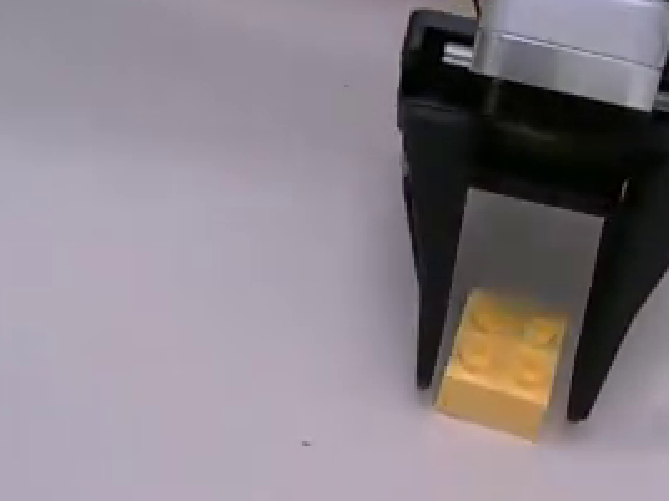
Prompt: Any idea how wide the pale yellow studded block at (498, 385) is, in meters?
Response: Best guess: 0.031 meters.

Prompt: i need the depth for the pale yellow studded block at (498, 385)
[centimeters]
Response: The pale yellow studded block at (498, 385) sits about 28.5 centimeters away.

